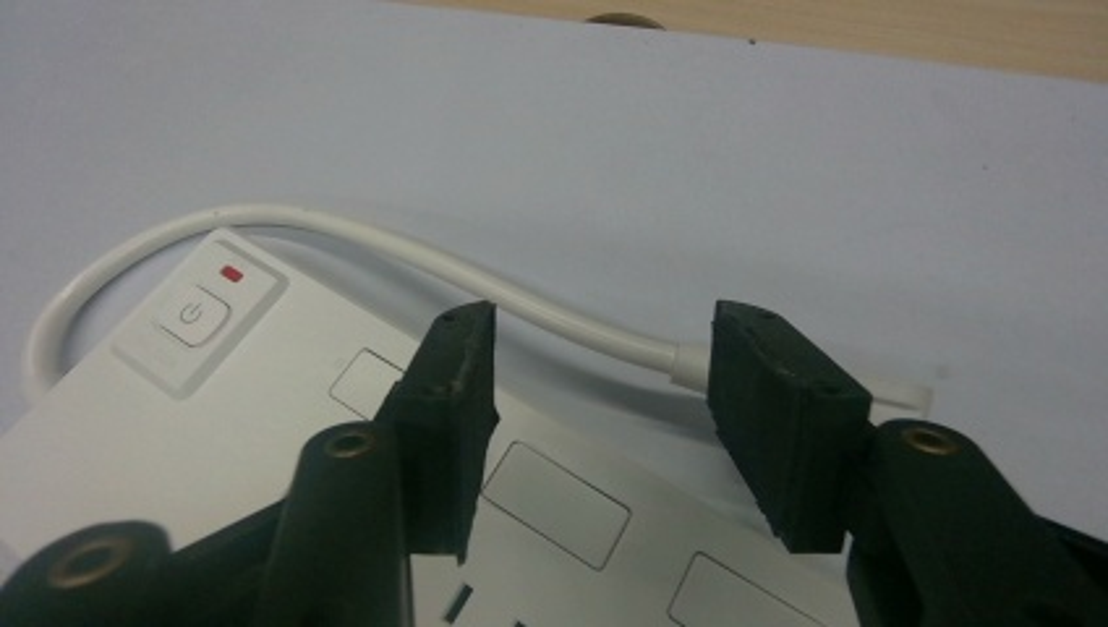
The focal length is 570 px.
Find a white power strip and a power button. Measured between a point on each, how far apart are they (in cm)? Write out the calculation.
White power strip: at (246, 359), depth: about 13.9 cm
Power button: at (194, 314), depth: about 14.3 cm
Difference in the image plane: about 1.9 cm
Depth difference = 14.3 - 13.9 = 0.4 cm
Distance = sqrt(difference in the image plane^2 + depth difference^2) = sqrt(1.9^2 + 0.4^2) = 1.9 cm
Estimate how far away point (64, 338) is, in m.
0.17
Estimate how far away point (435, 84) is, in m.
0.21
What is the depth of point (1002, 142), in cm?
18.2
